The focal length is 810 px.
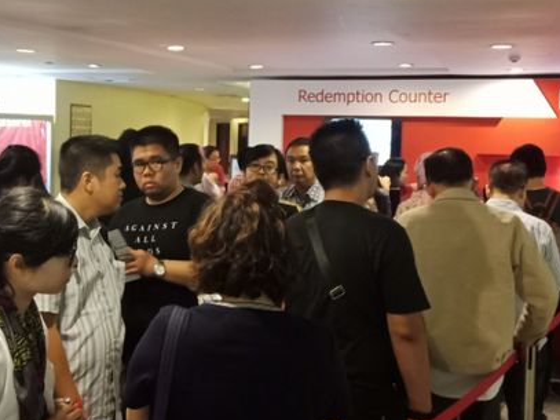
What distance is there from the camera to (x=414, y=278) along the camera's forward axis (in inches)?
90.7

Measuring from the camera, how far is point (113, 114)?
48.5 ft

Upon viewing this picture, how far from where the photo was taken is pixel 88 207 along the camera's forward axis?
2.55 metres

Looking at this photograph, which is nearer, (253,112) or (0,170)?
(0,170)

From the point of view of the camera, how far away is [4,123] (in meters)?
12.9

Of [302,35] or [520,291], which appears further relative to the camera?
[302,35]

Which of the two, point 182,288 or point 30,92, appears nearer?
point 182,288

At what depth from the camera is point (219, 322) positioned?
160 centimetres

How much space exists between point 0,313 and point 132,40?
6722 millimetres

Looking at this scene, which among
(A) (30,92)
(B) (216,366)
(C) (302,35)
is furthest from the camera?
(A) (30,92)

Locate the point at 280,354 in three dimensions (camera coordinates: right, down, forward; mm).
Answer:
(0, 286, 1602)

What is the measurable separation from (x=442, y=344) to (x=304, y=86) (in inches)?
334

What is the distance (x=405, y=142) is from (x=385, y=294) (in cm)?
824

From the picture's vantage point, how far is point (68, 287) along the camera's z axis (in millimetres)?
2356

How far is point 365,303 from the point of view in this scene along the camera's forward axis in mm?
2306

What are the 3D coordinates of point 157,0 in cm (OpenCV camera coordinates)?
(-86, -147, 568)

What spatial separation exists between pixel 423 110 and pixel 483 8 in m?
4.68

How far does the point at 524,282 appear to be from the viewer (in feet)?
9.39

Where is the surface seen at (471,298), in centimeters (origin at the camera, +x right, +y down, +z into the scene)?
(64, 30, 277)

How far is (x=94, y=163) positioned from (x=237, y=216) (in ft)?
3.19

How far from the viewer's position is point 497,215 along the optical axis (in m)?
2.83

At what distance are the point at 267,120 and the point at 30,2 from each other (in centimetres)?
550

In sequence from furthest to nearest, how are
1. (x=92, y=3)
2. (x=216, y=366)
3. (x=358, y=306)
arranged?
(x=92, y=3) → (x=358, y=306) → (x=216, y=366)
